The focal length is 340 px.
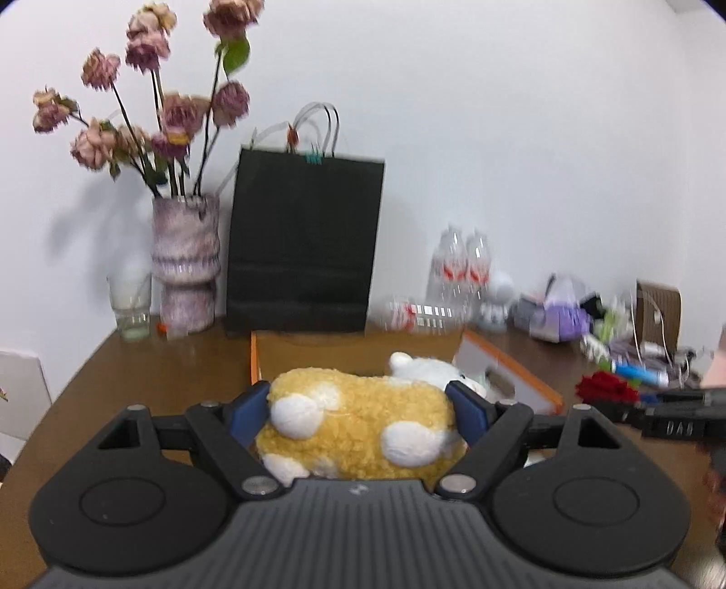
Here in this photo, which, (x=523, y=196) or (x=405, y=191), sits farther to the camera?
(x=523, y=196)

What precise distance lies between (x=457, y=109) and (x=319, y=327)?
22.63 inches

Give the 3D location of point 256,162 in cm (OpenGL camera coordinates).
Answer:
(-17.6, 23.7, -51.6)

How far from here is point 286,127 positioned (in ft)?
1.83

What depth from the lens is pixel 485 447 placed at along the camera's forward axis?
0.242ft

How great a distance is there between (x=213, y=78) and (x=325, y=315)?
53.7 cm

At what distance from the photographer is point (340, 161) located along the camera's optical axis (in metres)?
0.55

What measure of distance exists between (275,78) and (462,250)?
1.815 feet

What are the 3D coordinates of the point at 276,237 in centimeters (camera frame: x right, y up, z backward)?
(-14.3, 11.4, -55.9)

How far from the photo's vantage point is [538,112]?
2.317 feet

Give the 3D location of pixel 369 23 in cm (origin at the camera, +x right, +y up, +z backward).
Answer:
(1.8, 61.4, -55.3)

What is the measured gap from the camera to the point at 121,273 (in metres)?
0.60

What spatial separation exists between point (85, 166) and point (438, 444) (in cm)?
52.8

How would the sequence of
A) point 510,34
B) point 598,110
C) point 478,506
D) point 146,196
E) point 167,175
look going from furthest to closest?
1. point 598,110
2. point 510,34
3. point 146,196
4. point 167,175
5. point 478,506

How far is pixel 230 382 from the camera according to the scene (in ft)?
1.47

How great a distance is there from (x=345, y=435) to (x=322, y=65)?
709 millimetres

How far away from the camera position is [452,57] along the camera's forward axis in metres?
0.62

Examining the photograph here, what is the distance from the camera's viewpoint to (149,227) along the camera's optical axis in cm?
59.4

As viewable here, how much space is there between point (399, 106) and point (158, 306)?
0.66 m

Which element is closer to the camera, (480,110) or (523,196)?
(480,110)

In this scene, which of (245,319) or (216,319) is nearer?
(245,319)

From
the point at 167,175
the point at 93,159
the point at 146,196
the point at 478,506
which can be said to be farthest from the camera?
the point at 146,196

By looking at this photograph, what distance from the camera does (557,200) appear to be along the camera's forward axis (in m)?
0.80
